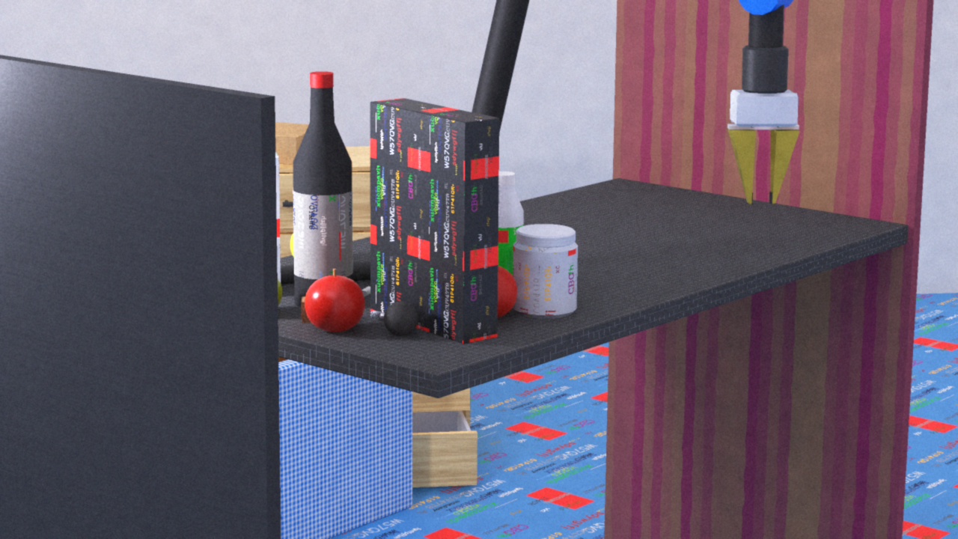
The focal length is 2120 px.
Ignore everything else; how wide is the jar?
About 0.08 metres

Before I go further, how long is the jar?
About 0.12 metres

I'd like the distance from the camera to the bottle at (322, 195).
About 2.70 metres

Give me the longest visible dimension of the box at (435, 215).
About 0.28 metres

